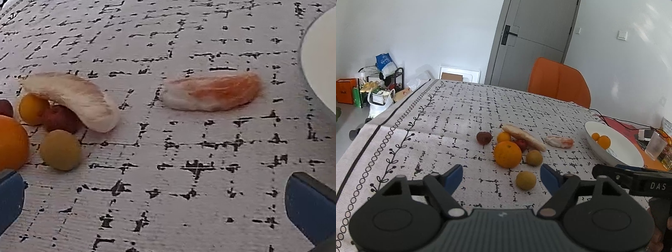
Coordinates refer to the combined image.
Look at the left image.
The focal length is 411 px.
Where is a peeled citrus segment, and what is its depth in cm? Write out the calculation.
Position in the image: (212, 91)
Opposite edges: (160, 95), (263, 88)
Apparent size = √((263 - 160)² + (95 - 88)²) = 103 px
Real size ≈ 7.0 cm
Depth = focal length · real size / apparent size = 411 · 7.0 / 103 = 27.9 cm
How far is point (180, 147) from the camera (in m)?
0.247
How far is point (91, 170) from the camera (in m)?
0.247
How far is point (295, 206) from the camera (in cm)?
11.5
